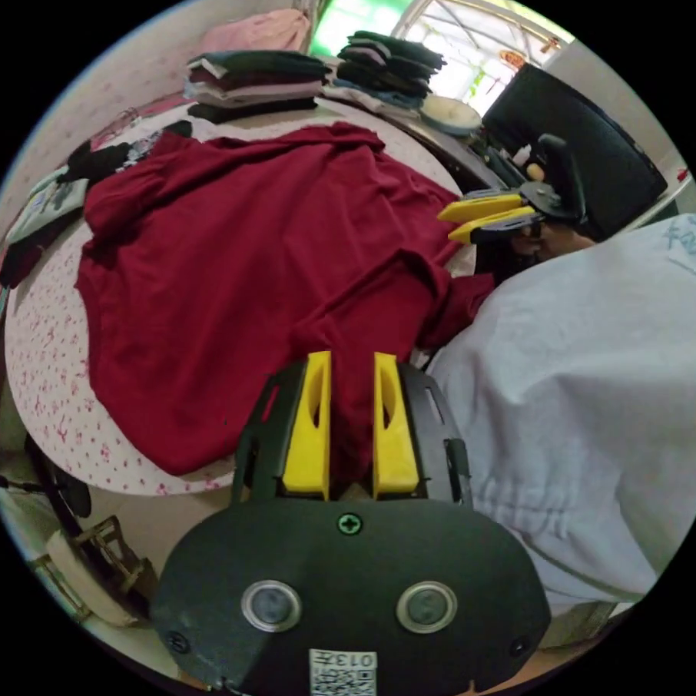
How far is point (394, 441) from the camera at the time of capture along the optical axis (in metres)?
0.072

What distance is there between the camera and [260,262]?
0.787ft

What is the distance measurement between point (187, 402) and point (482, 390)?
0.267 meters

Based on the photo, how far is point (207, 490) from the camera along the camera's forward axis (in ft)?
0.523

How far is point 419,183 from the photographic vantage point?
396 millimetres

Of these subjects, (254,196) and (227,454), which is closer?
(227,454)

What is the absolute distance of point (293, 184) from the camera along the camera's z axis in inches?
11.60

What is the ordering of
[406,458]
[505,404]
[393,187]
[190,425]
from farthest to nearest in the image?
[393,187], [190,425], [505,404], [406,458]

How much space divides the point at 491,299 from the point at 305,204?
0.289m

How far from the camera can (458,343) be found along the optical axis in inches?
8.22

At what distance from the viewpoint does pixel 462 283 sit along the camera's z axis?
25.6 cm

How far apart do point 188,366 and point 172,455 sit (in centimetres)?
9.1

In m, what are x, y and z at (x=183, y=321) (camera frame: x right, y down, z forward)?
(-0.179, -0.030, 0.194)

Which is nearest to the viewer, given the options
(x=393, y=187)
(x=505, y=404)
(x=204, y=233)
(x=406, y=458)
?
(x=406, y=458)

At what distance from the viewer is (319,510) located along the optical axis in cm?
4.7

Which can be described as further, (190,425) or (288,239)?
(288,239)

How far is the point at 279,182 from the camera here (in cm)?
29.0

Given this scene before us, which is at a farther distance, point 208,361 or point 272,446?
point 208,361

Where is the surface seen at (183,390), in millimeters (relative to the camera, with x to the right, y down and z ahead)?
(-164, 40, 176)

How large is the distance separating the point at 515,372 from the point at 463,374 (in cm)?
5.0

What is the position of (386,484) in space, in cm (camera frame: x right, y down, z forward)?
(1.2, 4.3, 5.9)

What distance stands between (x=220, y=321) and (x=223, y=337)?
0.019 metres

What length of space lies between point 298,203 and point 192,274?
0.606 feet
